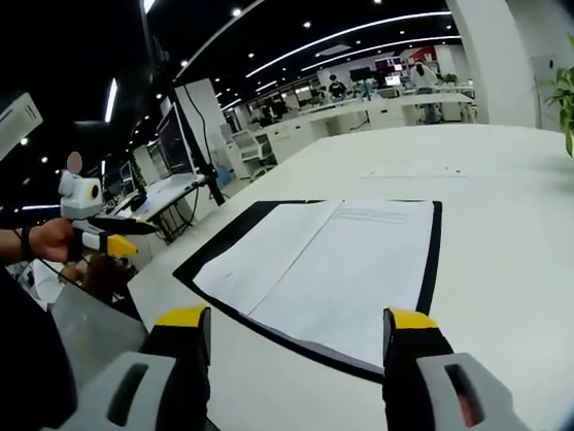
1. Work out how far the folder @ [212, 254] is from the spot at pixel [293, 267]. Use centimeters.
about 22.3 centimeters
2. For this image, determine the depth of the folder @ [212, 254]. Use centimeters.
about 45.8 centimeters
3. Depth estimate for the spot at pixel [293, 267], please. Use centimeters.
about 31.8 centimeters
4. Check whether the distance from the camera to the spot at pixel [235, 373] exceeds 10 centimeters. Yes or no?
yes
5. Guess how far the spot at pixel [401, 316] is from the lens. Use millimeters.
about 75 millimeters
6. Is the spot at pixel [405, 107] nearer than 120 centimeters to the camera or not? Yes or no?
no
